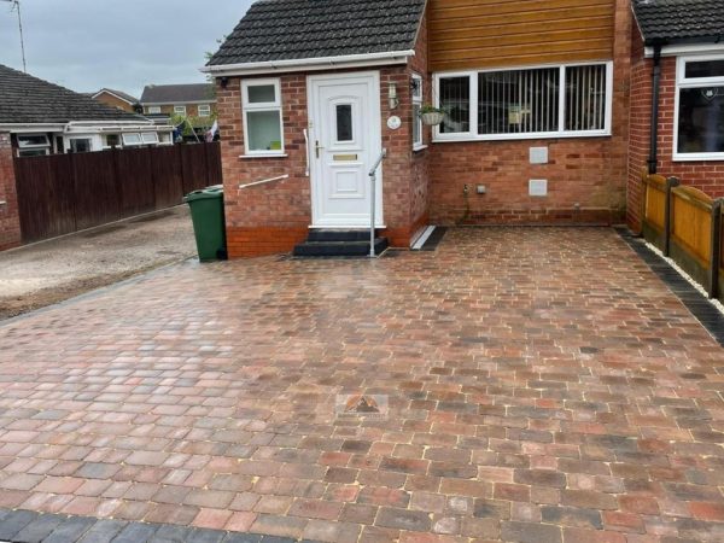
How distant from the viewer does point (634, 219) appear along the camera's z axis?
11.6 metres

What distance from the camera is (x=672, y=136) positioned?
11.0 metres

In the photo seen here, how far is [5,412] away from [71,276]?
23.8ft

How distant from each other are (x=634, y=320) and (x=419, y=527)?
13.2 ft

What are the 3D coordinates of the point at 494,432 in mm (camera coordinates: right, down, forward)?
(824, 1004, 4500)

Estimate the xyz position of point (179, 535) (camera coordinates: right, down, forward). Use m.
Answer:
(-0.90, 1.30, 3.56)

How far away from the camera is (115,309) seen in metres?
8.43

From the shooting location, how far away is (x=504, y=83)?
41.4ft

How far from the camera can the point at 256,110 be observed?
11312 mm

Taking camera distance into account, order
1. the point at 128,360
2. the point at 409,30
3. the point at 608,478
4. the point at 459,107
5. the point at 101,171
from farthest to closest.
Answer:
the point at 101,171 → the point at 459,107 → the point at 409,30 → the point at 128,360 → the point at 608,478

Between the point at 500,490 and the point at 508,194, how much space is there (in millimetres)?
9444

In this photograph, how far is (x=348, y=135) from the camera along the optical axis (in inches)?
432

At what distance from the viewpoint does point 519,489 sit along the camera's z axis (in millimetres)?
3814

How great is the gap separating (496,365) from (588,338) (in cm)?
107

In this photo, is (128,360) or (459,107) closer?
(128,360)

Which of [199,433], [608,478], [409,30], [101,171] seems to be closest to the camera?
[608,478]

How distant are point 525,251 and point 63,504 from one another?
7.71 m

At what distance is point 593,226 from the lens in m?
12.4

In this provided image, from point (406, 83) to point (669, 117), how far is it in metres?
4.05

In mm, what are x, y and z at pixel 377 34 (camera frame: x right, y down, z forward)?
(226, -3550, 10805)

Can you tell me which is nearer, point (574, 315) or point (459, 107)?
point (574, 315)

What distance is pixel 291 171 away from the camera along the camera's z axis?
11.3 m

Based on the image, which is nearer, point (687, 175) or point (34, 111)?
point (687, 175)
